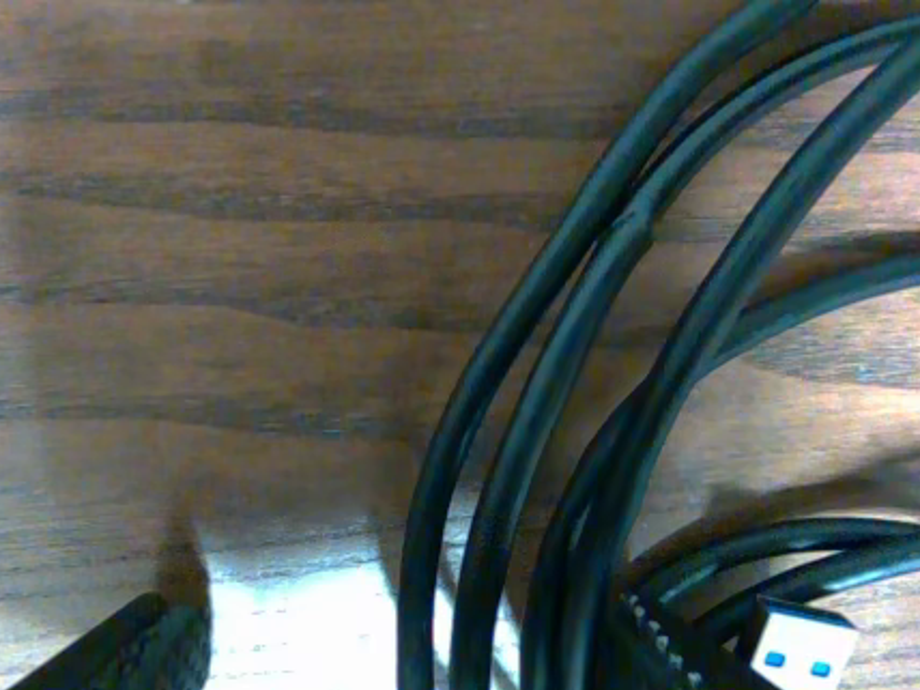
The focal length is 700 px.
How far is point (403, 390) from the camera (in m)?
0.088
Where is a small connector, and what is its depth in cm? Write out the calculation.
Location: (800, 641)
Endpoints: (750, 628), (843, 668)
Apparent size = sqrt((843 - 750)**2 + (668 - 628)**2) = 101 px
Actual size ~ 1.4 cm
Depth = focal length * actual size / apparent size = 700 * 1.4 / 101 = 9.7 cm
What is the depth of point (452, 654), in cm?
9.0
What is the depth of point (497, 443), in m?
0.091
